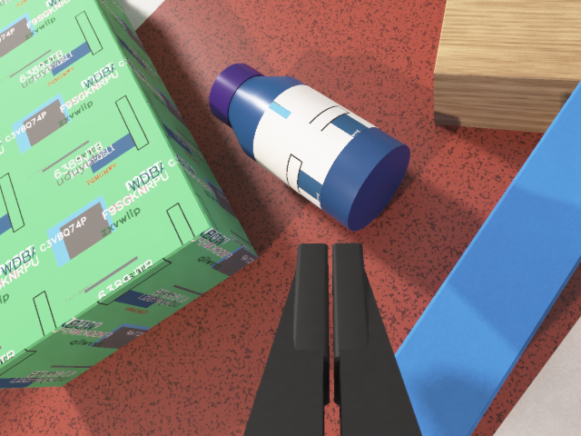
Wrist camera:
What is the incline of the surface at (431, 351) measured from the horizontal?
Roughly 0°.
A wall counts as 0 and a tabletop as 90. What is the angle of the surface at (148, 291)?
Roughly 0°.
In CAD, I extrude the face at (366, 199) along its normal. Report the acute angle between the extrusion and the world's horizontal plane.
Roughly 0°.
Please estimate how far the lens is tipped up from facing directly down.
Roughly 26°.
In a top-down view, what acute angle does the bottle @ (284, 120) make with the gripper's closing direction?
Roughly 40°.
